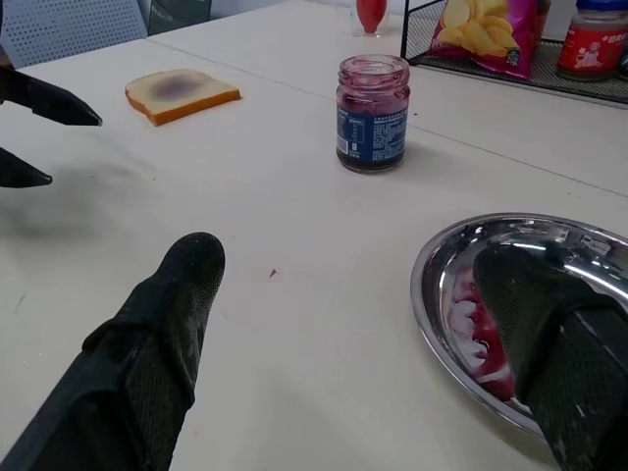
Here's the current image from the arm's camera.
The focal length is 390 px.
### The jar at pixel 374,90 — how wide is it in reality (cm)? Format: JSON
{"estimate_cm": 5.2}

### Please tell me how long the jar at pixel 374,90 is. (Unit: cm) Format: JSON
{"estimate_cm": 9.0}

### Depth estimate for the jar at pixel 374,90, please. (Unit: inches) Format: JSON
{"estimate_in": 10.8}

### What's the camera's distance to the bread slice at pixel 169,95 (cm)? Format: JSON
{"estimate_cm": 44.8}

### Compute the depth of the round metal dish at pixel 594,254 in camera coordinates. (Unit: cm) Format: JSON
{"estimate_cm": 21.3}

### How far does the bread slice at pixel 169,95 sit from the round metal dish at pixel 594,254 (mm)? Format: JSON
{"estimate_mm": 434}

